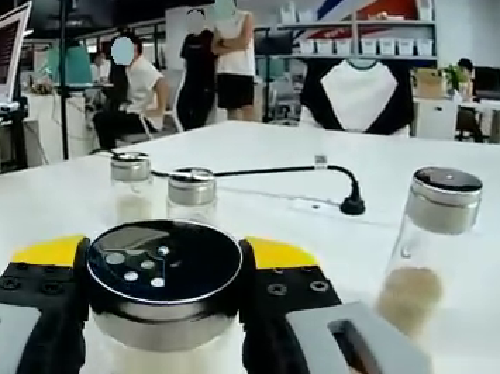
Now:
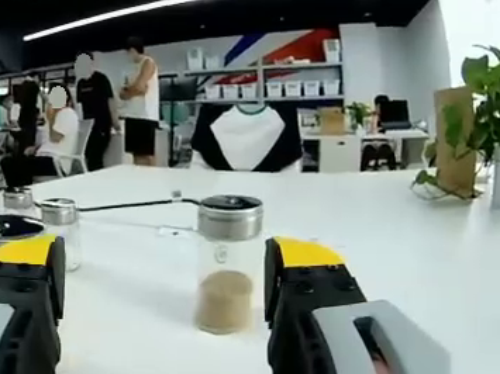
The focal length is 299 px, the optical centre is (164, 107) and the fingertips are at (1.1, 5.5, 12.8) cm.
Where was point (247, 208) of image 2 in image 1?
[470, 190]
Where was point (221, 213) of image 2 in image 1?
[444, 193]
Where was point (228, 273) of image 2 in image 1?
[415, 271]
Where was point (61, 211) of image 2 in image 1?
[197, 187]
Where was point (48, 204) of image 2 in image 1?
[179, 176]
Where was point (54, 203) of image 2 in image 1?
[187, 174]
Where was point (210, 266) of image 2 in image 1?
[394, 261]
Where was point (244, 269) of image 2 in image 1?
[434, 266]
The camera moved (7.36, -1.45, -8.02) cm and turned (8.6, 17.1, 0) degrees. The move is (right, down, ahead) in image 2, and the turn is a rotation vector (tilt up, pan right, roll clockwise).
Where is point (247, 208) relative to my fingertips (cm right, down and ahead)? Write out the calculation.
Same point in image 1: (470, 190)
Lens distortion: too large to triangulate
Estimated depth ≈ 21.4 cm
Right of the camera ≈ 6.4 cm
Down from the camera ≈ 7.8 cm
Offset = (right, down, depth) - fingertips = (6.4, 7.8, 21.4) - (1.1, 5.5, 12.8) = (5.3, 2.3, 8.6) cm
Between the fingers? no
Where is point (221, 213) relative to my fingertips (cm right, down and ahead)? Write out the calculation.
Same point in image 1: (444, 193)
Lens distortion: too large to triangulate
Estimated depth ≈ 21.3 cm
Right of the camera ≈ 4.4 cm
Down from the camera ≈ 8.0 cm
Offset = (right, down, depth) - fingertips = (4.4, 8.0, 21.3) - (1.1, 5.5, 12.8) = (3.3, 2.5, 8.5) cm
Between the fingers? no
